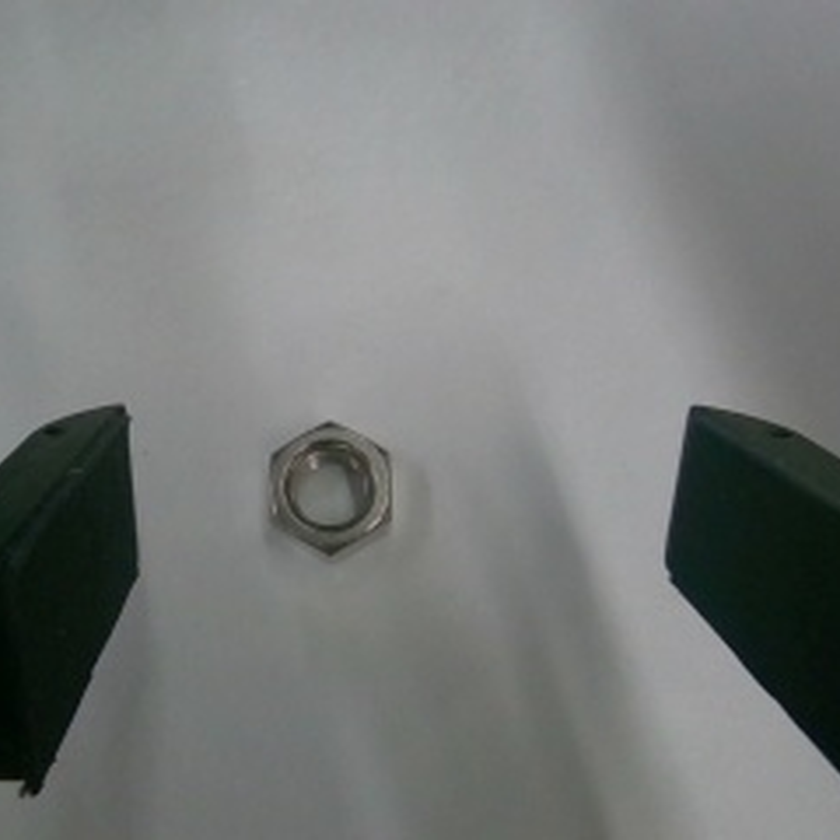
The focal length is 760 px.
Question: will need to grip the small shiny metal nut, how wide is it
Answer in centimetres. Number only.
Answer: 2.0

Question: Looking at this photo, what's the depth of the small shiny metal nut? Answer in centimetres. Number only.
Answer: 13.1

